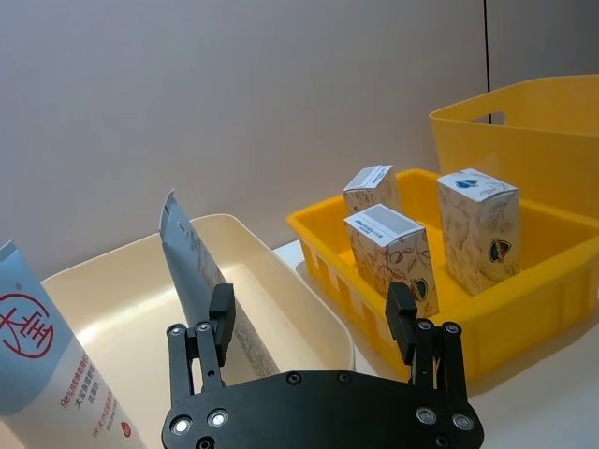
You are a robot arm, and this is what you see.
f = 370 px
The distance from the camera to the surface at [494, 309] is 0.218 m.
Straight-line distance, the surface at [382, 236] to the surface at [587, 321]: 0.174 m.
The nearer to the camera, of the surface at [204, 140] and the surface at [382, 236], is the surface at [382, 236].
